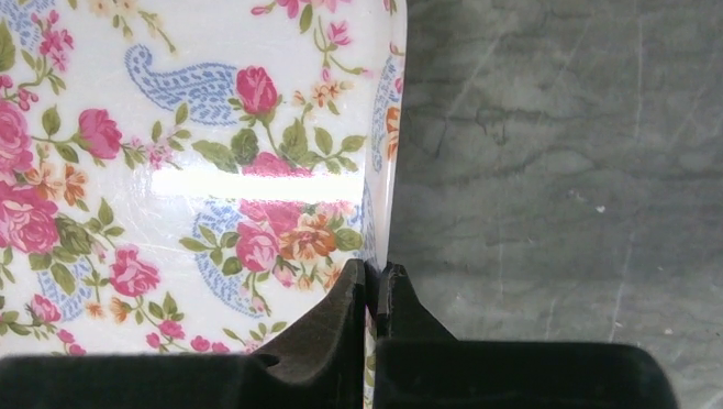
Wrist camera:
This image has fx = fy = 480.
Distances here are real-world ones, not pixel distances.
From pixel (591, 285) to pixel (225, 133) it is 13 centimetres.
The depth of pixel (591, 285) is 16 centimetres.
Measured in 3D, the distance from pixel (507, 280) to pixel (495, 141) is 5 centimetres.
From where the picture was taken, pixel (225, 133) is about 15 centimetres away.
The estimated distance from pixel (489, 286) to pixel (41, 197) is 16 centimetres.
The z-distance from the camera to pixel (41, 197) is 17 centimetres.
